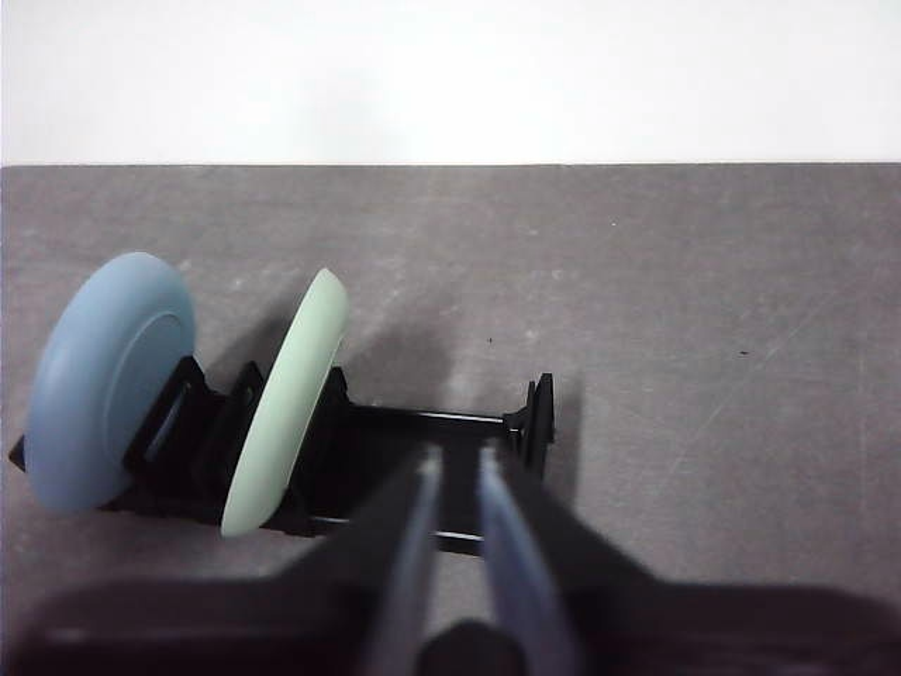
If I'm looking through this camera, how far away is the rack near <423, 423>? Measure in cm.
roughly 53.5 cm
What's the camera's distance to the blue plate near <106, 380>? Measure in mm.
roughly 415 mm
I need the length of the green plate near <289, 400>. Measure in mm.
roughly 174 mm
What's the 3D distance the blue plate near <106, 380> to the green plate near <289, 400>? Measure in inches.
roughly 5.5 in
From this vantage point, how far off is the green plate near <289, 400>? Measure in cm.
roughly 36.6 cm
